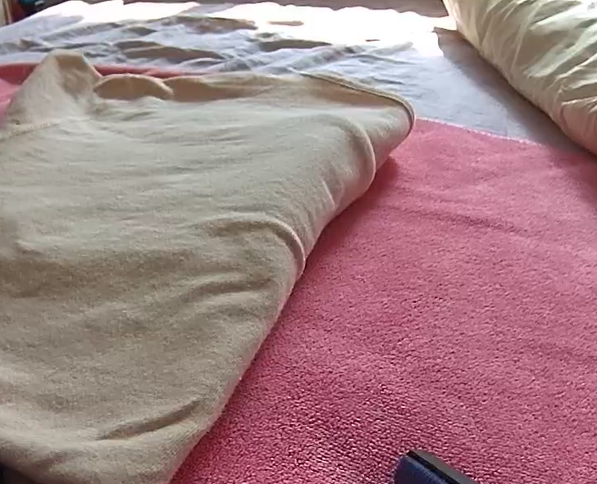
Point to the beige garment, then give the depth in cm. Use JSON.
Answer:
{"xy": [107, 258], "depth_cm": 18.5}

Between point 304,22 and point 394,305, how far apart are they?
1.659 ft

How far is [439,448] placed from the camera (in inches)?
5.99

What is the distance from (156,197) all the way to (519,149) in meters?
0.233

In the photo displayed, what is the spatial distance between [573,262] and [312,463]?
0.510ft

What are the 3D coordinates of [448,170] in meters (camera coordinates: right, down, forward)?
(0.079, -0.038, 0.316)

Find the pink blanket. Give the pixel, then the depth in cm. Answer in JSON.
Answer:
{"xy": [516, 364], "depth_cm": 18.4}

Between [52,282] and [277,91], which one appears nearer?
[52,282]

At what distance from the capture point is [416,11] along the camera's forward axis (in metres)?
0.712

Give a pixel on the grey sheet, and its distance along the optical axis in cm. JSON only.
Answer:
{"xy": [271, 33], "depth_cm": 59.0}

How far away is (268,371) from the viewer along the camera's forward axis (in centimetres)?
17.5

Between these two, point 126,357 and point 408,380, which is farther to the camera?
point 408,380

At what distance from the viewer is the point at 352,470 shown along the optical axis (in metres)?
0.145

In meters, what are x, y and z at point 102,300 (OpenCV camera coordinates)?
(-0.056, 0.017, 0.171)

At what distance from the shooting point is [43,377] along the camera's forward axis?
14.5cm

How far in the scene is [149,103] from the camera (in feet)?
1.059

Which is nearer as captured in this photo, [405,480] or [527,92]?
[405,480]

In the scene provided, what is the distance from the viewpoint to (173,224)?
0.656 ft

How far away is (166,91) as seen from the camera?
33.5 centimetres

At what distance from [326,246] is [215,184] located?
5.0 cm
